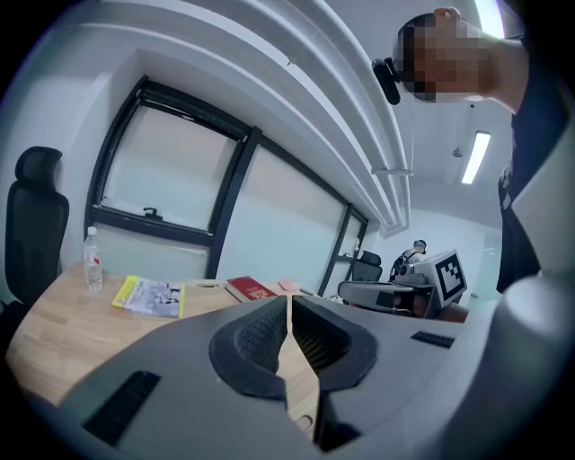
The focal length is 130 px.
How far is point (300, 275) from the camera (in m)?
1.682
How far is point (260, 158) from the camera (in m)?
1.051
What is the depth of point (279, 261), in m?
1.411
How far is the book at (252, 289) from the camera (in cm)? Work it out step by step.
Physical size ≈ 22.4 cm
Opposite edges: (226, 289), (269, 289)
Size in the image = 269 - 226 = 43 px
Distance from the camera = focal length * physical size / size in the image = 130 * 22.4 / 43 = 67.7 cm
